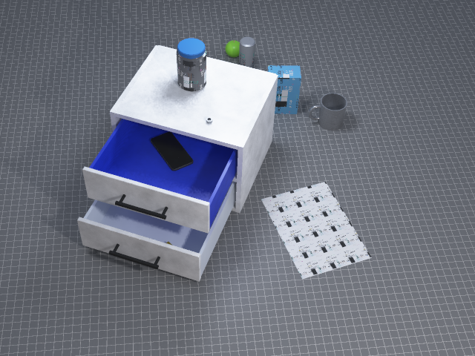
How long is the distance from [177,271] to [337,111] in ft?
2.445

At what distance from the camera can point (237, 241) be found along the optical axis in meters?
1.978

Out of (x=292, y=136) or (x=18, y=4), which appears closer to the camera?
(x=292, y=136)

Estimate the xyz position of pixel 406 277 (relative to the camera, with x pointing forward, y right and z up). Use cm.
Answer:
(191.5, 45.6, -26.8)

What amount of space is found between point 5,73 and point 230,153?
3.038 ft

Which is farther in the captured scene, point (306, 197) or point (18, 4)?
point (18, 4)

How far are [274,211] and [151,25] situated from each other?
0.978 metres

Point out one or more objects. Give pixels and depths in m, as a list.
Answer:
- box [286,88]: 2.248 m
- jar [191,64]: 1.906 m

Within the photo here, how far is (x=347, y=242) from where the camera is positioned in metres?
1.986

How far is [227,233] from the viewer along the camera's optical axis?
1.994 metres

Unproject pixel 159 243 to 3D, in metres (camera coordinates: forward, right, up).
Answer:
(1.809, -0.198, -0.168)

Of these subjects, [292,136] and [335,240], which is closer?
[335,240]

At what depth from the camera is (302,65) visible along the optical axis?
250.1 cm

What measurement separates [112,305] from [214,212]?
0.357m

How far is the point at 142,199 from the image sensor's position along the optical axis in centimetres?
180.5

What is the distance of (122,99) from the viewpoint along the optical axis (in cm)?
195.4

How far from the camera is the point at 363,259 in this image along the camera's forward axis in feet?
6.398

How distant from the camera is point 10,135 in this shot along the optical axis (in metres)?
2.228
